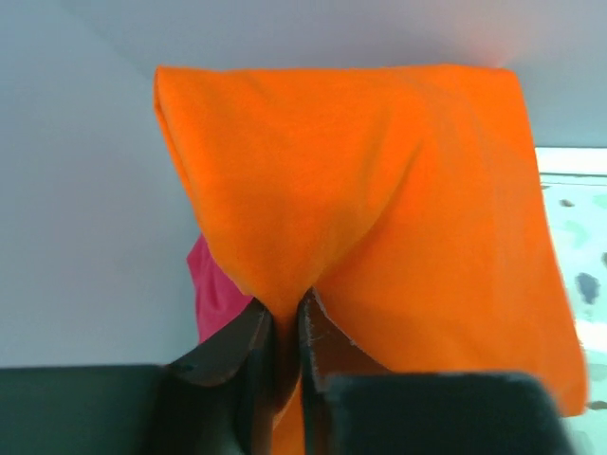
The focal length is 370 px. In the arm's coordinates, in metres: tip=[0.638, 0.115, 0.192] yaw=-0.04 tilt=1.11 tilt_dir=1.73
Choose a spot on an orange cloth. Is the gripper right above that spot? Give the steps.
Orange cloth: at (380, 189)
Going straight down, the gripper lands at: (289, 291)
Error right in the picture ≈ 0.037 m
Error up in the picture ≈ 0.042 m
Picture right, in the arm's axes = (cos(yaw), sin(yaw)) = (cos(-0.04), sin(-0.04)) = (0.999, -0.040)
Picture up, in the arm's axes = (-sin(yaw), cos(yaw)) = (0.040, 0.999)
Move = error right × picture right + error up × picture up = 0.037 × (0.999, -0.040) + 0.042 × (0.040, 0.999) = (0.039, 0.040) m
Target = tip + move = (0.638, 0.115) + (0.039, 0.040) = (0.677, 0.155) m
Distance to move = √(0.039² + 0.040²) = 0.056 m
Lined up (within 0.02 m)? 0.056 ≥ 0.02, so no
